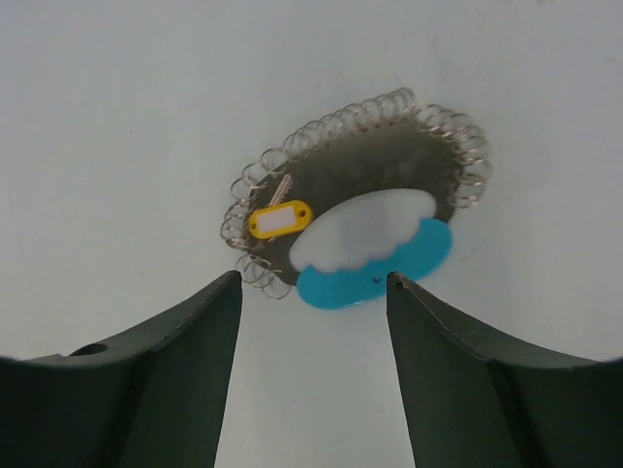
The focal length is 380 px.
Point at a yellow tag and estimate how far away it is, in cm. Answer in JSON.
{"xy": [290, 216], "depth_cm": 29.0}
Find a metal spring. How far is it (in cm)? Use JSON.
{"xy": [392, 107], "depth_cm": 27.6}
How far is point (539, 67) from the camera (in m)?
0.251
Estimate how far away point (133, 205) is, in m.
0.337
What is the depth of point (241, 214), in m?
0.305
